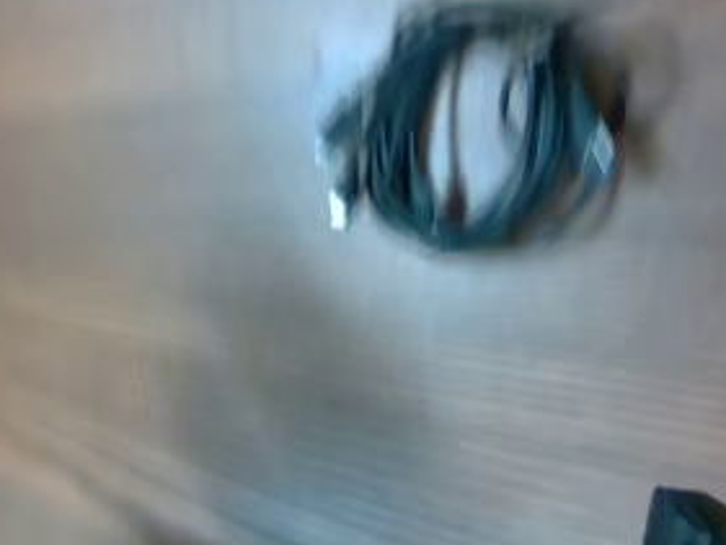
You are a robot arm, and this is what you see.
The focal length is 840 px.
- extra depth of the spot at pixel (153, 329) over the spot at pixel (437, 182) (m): 0.12
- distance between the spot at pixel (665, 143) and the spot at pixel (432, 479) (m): 0.17
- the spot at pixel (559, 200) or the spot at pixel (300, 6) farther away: spot at pixel (300, 6)
